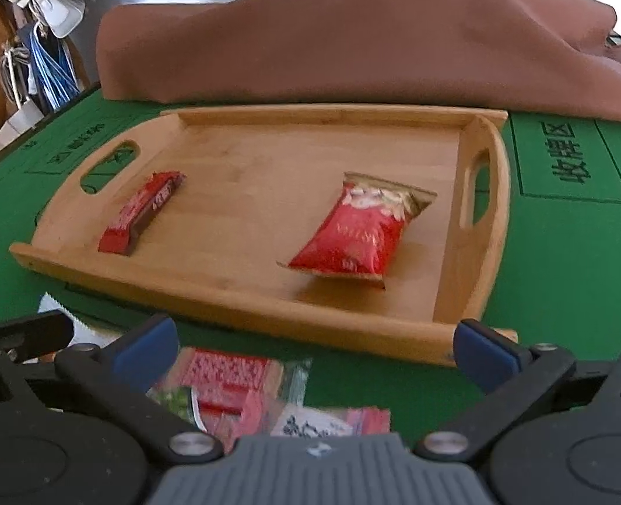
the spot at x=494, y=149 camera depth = 27.7 cm
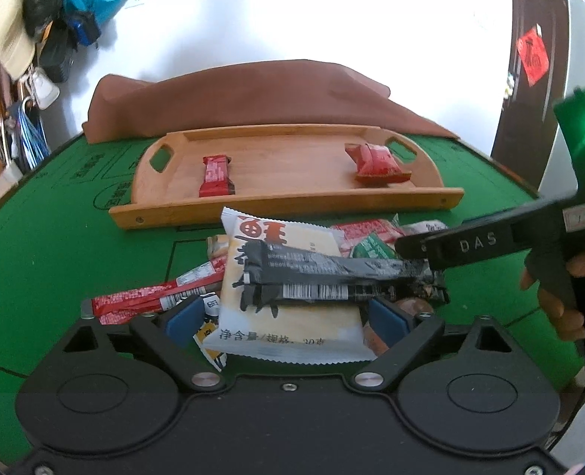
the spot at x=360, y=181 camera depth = 29.6 cm
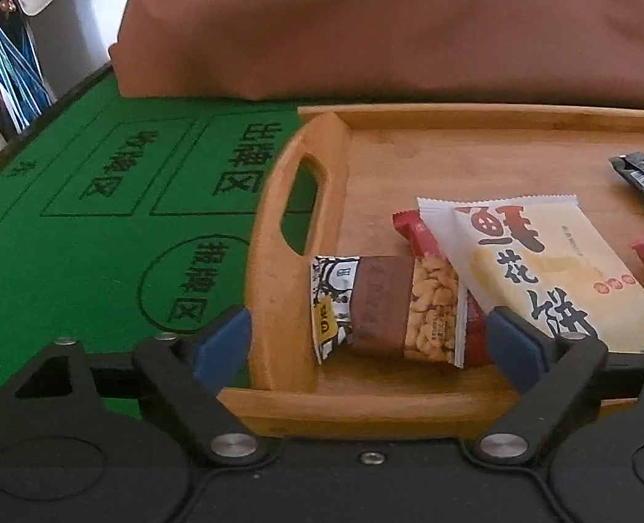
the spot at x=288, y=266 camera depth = 21.3 cm
